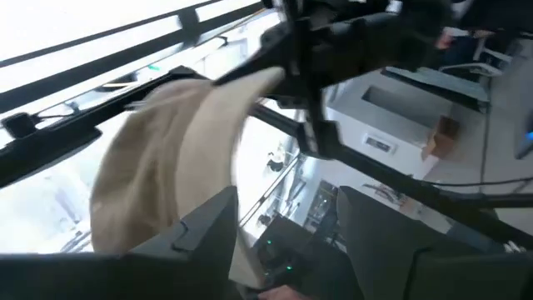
Estimate the left/right move needed to align the gripper with the tan cloth hat. Answer: left by 78 mm
How much further along its pointing direction must the tool tip go to reach the level of the tan cloth hat? Answer: 72 mm
